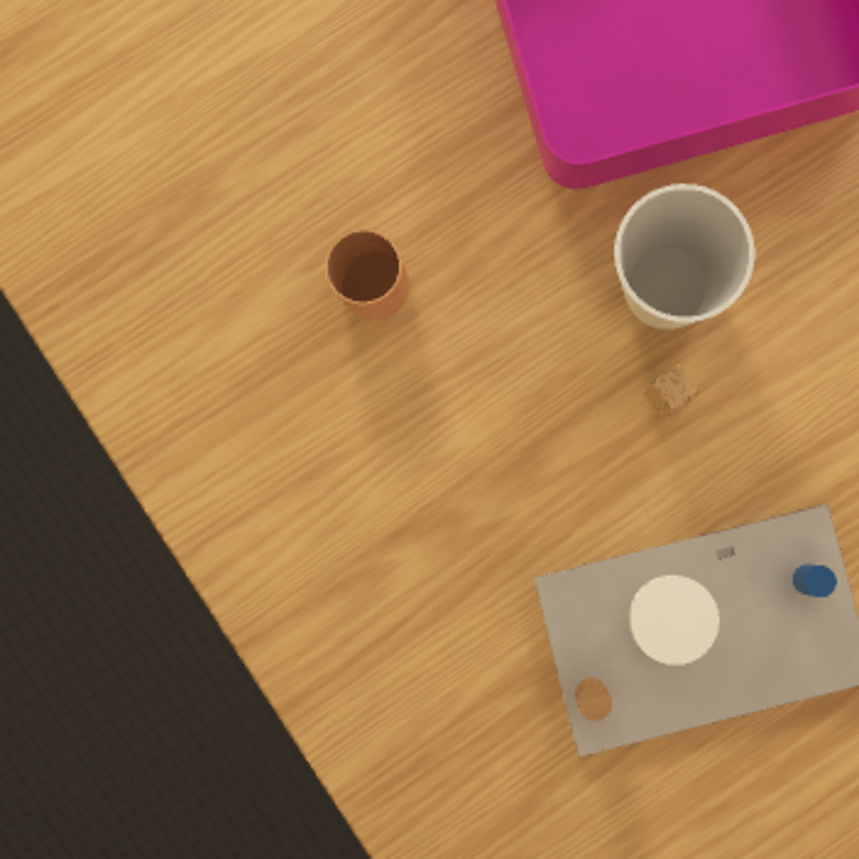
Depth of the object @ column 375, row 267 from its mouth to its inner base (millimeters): 61 mm
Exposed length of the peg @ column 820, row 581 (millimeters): 40 mm
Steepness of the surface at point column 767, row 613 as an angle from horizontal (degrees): 0°
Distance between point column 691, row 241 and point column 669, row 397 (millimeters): 113 mm
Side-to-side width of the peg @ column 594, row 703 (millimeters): 20 mm
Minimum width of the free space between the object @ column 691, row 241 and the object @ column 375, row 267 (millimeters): 130 mm
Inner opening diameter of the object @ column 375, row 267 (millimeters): 43 mm
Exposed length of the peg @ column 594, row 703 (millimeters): 51 mm
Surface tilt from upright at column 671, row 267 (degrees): 90°
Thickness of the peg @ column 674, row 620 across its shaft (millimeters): 54 mm
